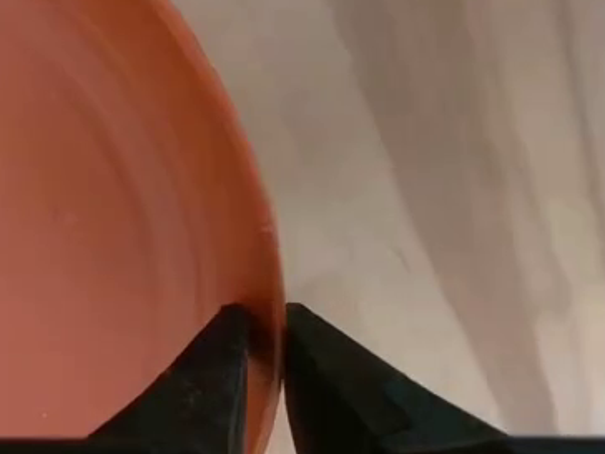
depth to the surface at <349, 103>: 0.124m.
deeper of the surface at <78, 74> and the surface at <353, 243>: The surface at <353, 243>.
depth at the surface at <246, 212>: 0.117m.
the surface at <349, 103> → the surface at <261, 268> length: 0.042m.
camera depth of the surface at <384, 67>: 0.123m.
